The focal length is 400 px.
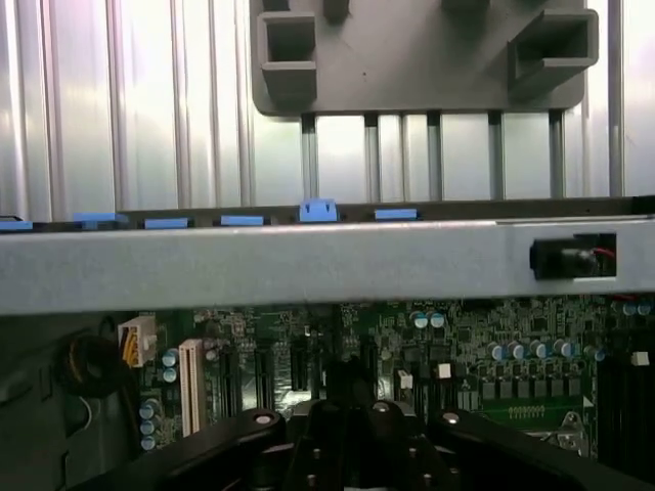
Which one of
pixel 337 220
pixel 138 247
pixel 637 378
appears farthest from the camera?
pixel 637 378

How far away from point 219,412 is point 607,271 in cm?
21.4

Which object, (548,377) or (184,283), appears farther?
(548,377)

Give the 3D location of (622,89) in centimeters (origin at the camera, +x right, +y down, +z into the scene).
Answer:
(19.2, -10.4, 25.8)

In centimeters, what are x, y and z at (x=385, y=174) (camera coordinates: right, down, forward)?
(3.7, -4.8, 25.5)

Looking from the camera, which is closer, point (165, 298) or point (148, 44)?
point (165, 298)

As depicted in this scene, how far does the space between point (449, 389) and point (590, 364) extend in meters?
0.088

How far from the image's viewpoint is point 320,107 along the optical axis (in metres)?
0.248

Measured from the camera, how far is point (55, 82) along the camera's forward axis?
246 mm

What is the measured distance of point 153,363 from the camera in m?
0.235

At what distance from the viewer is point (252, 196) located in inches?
9.93

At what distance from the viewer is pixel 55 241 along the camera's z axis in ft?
0.276

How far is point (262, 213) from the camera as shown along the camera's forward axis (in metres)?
0.237

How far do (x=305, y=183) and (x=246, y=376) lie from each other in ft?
0.403

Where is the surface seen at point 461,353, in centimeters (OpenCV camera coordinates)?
(8.0, 6.2, 23.9)

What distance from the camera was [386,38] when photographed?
248mm

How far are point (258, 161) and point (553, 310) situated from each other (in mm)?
201

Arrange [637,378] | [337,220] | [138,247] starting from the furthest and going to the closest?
[637,378], [337,220], [138,247]

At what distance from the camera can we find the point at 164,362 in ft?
0.751

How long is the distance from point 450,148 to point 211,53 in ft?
0.531

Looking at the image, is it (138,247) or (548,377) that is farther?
(548,377)

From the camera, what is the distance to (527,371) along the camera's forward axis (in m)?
0.240

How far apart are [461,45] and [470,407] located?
8.76 inches
